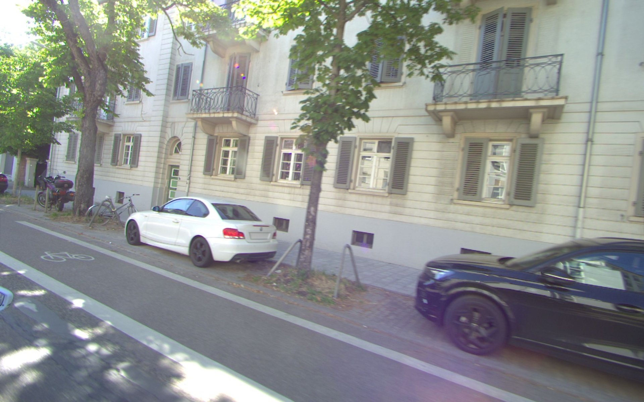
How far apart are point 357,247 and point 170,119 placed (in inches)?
451

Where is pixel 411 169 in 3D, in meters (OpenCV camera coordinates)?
(2.64, -1.16, 9.92)

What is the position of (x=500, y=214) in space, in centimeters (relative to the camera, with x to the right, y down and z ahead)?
(464, 11, 867)

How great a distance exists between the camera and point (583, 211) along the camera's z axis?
302 inches

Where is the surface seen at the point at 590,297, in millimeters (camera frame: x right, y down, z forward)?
(2879, 913, 3575)

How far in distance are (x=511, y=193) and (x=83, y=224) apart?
1243 centimetres

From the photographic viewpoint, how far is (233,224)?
6.62m

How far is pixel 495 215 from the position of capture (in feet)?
28.7

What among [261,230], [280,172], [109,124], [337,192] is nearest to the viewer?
[261,230]

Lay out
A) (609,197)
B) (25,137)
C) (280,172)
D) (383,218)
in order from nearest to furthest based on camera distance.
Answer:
(609,197) → (383,218) → (280,172) → (25,137)

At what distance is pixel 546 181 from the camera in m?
8.20

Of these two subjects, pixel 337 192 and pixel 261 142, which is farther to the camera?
pixel 261 142

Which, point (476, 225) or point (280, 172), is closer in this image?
point (476, 225)

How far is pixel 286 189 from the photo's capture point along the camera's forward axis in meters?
12.2

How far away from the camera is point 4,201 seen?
13.6 metres

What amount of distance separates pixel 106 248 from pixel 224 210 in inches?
117

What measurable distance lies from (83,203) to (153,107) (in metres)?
7.07

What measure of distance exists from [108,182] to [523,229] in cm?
1948

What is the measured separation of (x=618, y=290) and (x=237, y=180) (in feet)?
39.4

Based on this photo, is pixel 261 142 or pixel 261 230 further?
pixel 261 142

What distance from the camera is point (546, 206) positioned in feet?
26.8

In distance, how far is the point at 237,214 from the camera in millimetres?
7118

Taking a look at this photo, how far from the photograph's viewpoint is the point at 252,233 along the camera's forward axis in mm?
6879
